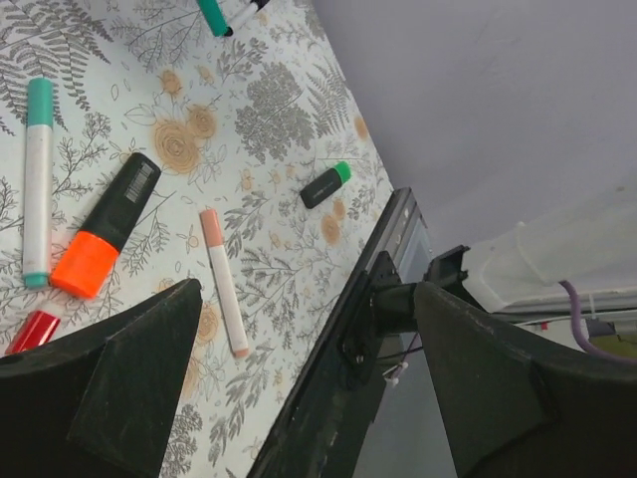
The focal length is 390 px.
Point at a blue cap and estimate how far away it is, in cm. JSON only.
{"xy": [41, 87], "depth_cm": 22.8}
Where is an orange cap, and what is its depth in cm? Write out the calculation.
Position in the image: (83, 269)
Endpoints: (70, 291), (100, 238)
Span in the image = √((100 − 70)² + (291 − 238)²) = 61 px
True span ≈ 3.4 cm
Distance from the camera = focal length × true span ÷ span in the image = 390 × 3.4 ÷ 61 = 21.7 cm
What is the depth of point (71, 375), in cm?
7.0
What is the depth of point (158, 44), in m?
0.315
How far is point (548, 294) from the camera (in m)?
0.714
